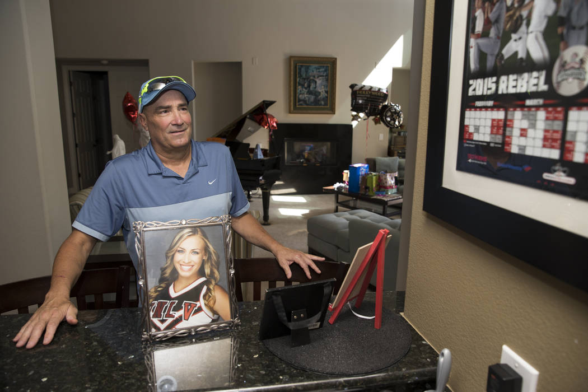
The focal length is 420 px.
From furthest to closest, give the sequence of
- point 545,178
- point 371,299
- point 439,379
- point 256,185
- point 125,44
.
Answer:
point 125,44
point 256,185
point 371,299
point 439,379
point 545,178

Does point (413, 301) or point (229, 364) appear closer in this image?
point (229, 364)

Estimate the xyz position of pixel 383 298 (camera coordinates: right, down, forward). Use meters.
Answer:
(0.29, 0.33, 1.35)

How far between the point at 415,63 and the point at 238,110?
7.04 metres

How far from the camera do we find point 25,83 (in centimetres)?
276

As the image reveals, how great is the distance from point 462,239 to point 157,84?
40.1 inches

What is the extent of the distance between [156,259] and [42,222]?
94.3 inches

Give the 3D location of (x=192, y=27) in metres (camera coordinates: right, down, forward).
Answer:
(-1.86, -3.08, 7.66)

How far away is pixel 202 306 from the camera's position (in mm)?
1053

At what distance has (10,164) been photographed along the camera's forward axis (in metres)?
2.85

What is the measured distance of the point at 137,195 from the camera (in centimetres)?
138

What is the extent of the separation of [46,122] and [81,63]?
19.7ft

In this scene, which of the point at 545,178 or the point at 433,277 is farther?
the point at 433,277

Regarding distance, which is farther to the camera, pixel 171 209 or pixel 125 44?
pixel 125 44

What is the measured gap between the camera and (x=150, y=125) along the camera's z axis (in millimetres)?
1392

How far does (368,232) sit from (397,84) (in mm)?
7119

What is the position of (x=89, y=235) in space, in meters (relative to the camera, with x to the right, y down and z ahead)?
(-0.66, 0.13, 1.36)

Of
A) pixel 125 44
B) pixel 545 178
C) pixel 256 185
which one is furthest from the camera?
pixel 125 44

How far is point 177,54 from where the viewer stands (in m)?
7.71

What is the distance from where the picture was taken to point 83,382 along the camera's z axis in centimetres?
92

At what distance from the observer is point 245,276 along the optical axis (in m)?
1.60

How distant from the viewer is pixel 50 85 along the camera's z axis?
2.96 meters

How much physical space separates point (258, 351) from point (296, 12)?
7.87m
